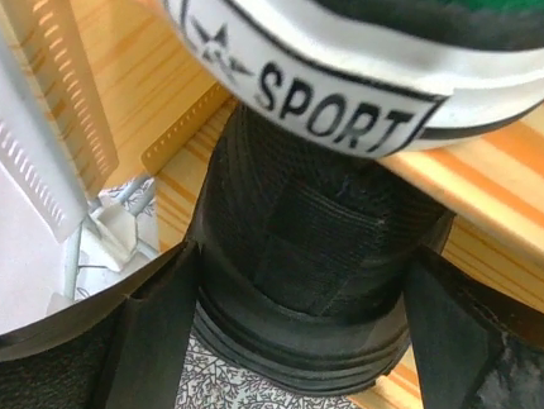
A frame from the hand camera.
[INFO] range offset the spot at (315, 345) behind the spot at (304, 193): 30 mm
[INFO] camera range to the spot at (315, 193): 98 mm
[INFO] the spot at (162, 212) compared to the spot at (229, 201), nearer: the spot at (229, 201)
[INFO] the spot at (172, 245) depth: 199 mm
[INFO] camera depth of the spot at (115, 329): 88 mm
